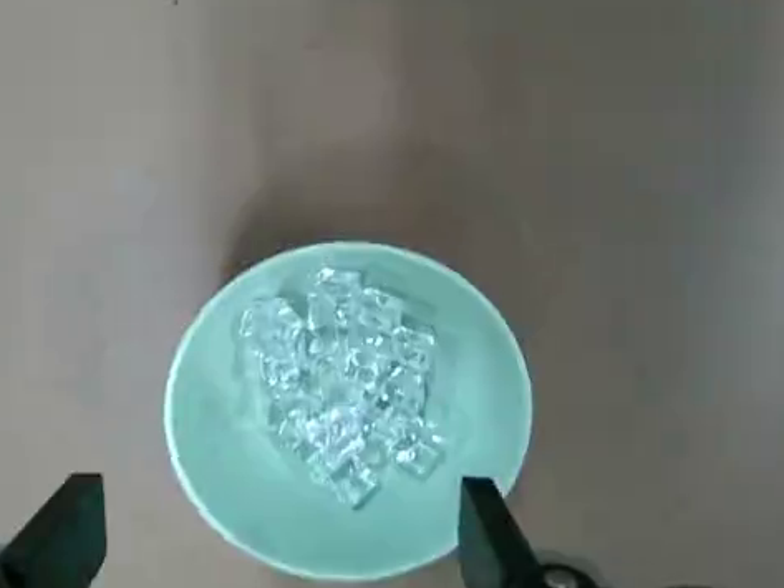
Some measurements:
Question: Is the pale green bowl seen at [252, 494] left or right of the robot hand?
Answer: Left, that's it.

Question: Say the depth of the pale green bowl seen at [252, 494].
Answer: Roughly 26.5 centimeters from the viewpoint.

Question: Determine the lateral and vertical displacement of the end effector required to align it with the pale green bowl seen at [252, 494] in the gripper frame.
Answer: It's 2.1 centimeters to the left and 5.1 centimeters down.

